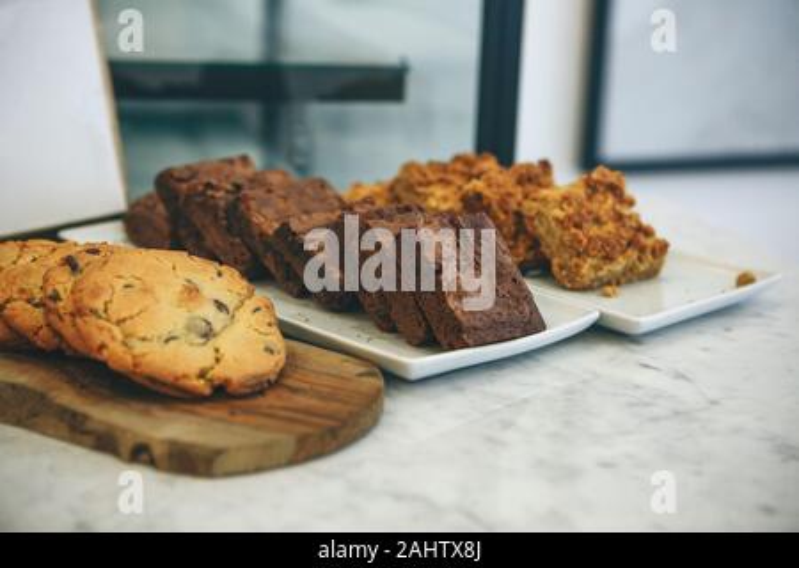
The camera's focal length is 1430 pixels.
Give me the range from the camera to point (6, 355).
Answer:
64.8 cm.
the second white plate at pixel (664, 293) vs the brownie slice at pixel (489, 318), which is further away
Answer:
The second white plate.
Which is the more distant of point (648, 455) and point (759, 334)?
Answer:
Point (759, 334).
